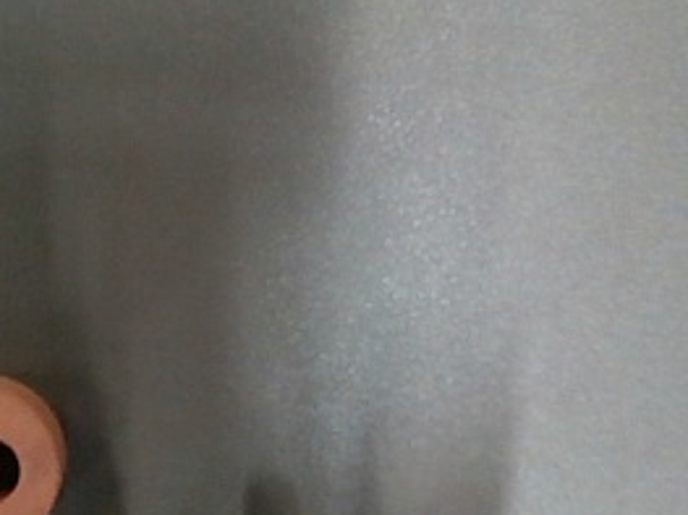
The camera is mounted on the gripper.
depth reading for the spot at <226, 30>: 148 millimetres.
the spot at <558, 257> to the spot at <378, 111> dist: 36 millimetres.
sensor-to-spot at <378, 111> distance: 152 millimetres.
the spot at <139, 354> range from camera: 151 millimetres.
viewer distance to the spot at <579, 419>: 162 millimetres.
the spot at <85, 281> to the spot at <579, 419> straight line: 80 millimetres.
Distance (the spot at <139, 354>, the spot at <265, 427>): 22 millimetres.
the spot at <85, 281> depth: 149 millimetres.
